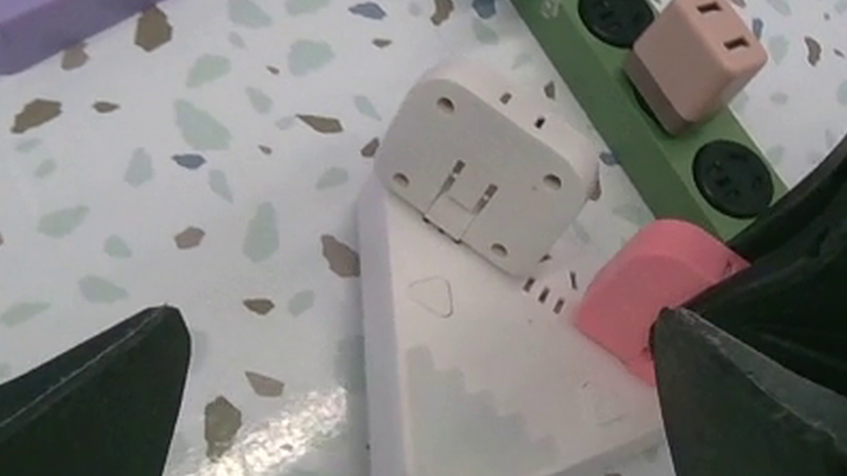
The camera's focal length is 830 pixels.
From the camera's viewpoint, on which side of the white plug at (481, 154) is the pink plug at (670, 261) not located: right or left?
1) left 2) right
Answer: 1
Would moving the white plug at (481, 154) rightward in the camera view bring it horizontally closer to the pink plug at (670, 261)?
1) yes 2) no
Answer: 1
